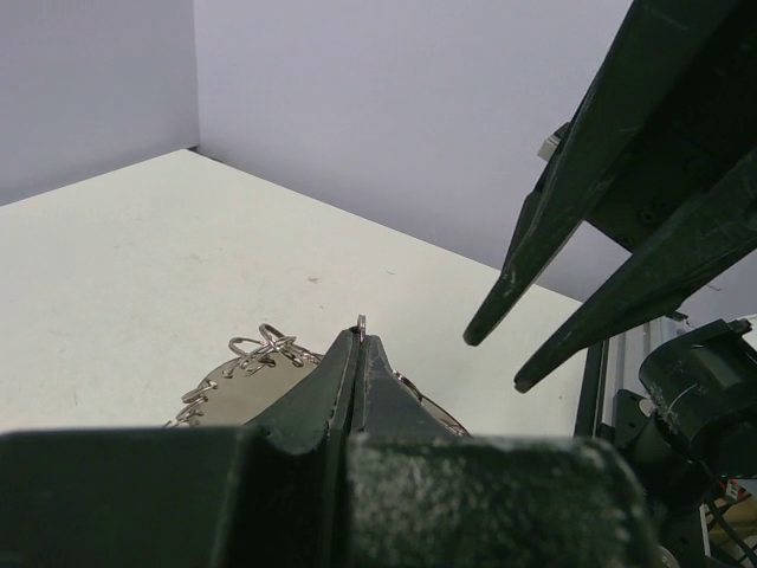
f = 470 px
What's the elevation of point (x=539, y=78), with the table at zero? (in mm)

It's 236 mm up.

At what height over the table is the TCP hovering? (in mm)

The tips are 224 mm up.

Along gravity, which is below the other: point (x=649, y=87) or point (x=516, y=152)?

Point (x=516, y=152) is lower.

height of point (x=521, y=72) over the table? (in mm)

It's 237 mm up.

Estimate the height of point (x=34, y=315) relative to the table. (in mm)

It's 0 mm up.

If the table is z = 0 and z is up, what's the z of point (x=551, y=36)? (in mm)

It's 281 mm up.

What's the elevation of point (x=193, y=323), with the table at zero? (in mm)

It's 0 mm up.

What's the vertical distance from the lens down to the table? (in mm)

It's 325 mm up.

